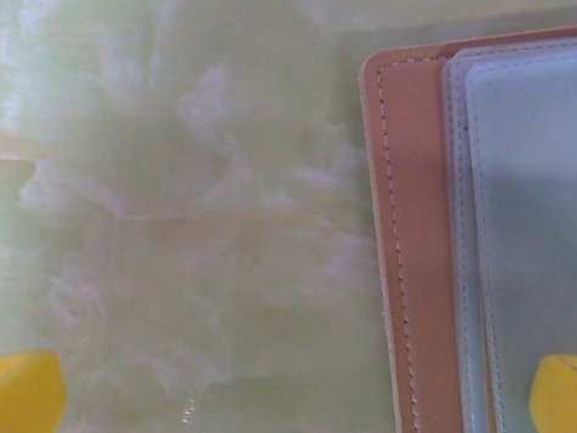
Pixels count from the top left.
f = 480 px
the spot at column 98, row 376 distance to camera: 10.9 cm
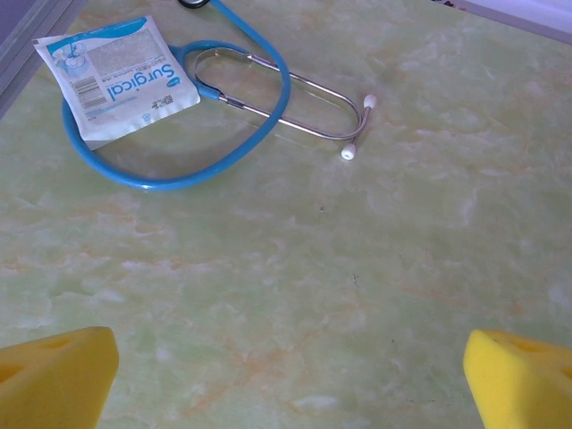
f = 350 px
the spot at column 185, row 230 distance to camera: 26.8 cm
